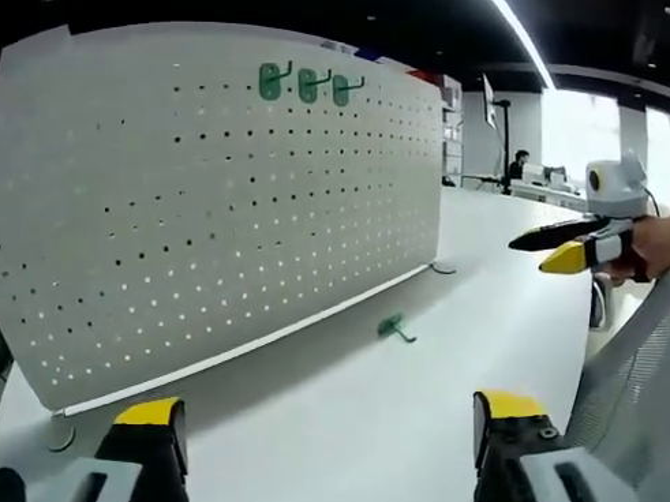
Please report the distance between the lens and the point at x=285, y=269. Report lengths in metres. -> roughly 0.35 metres
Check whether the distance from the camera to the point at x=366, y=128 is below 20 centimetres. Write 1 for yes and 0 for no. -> 0
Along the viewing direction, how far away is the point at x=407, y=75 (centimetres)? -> roughly 41 centimetres
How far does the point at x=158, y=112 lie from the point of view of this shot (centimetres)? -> roughly 21 centimetres
